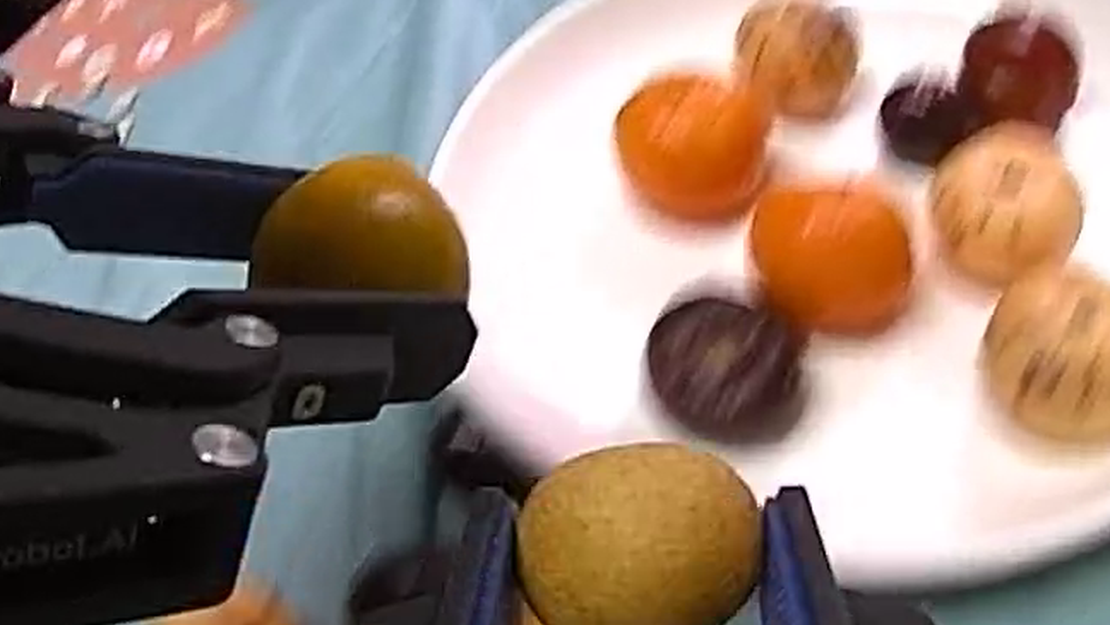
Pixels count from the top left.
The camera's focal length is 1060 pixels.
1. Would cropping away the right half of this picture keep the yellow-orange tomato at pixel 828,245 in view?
no
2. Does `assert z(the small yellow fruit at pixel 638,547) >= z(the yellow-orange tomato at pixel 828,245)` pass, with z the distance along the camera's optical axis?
no
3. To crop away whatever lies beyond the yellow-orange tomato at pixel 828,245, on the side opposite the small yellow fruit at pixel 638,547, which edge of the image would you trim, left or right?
right
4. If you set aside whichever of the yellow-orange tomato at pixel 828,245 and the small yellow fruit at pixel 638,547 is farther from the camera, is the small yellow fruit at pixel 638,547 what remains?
yes
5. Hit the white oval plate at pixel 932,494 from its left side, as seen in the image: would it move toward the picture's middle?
no
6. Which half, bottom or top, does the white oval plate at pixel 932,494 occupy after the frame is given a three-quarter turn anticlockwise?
bottom
